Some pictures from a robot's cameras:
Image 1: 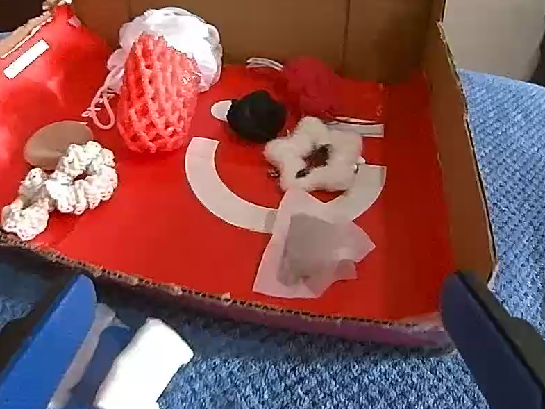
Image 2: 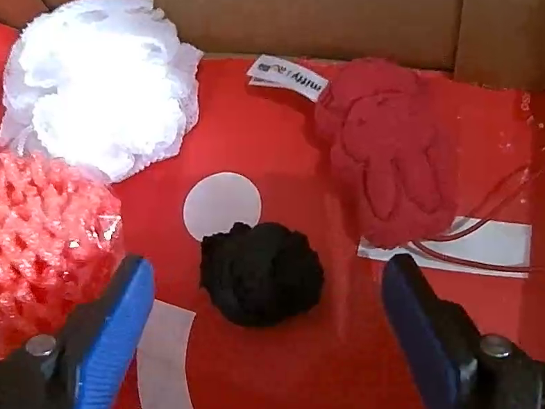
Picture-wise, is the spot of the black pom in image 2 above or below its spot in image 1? below
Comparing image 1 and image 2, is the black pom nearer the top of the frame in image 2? no
